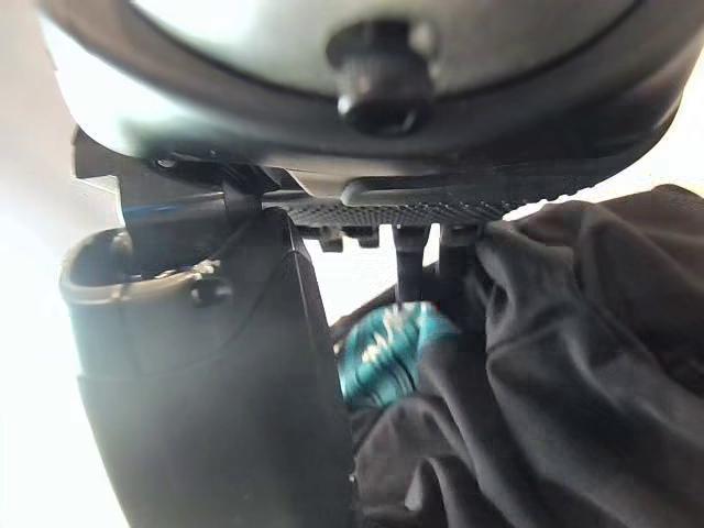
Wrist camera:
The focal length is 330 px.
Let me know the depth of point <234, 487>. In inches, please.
2.5in, roughly.

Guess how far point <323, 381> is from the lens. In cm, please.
It's 7.6cm away.

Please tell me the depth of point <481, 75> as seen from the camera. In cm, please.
It's roughly 4.9cm from the lens.

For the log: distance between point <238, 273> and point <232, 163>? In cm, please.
Approximately 2.1cm.

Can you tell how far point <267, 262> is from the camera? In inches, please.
Maybe 2.5in.

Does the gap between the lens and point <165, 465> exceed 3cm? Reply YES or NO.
YES

